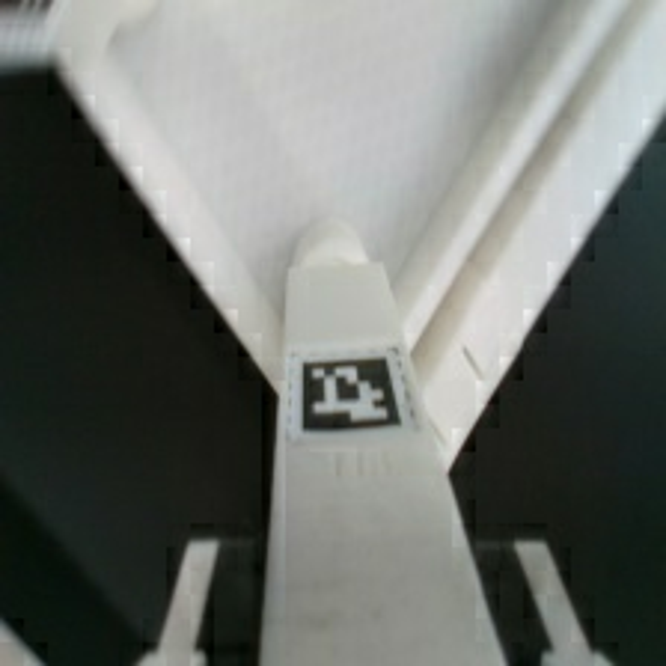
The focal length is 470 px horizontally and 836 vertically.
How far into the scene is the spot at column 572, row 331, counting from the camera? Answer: Close to 20.5 centimeters.
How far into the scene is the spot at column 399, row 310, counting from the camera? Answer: Close to 17.9 centimeters.
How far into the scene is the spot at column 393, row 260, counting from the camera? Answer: Close to 19.2 centimeters.
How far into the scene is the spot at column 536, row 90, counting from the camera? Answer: Close to 16.8 centimeters.
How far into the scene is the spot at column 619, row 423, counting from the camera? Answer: Close to 21.5 centimeters.
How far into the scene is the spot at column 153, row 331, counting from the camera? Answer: Close to 18.9 centimeters.
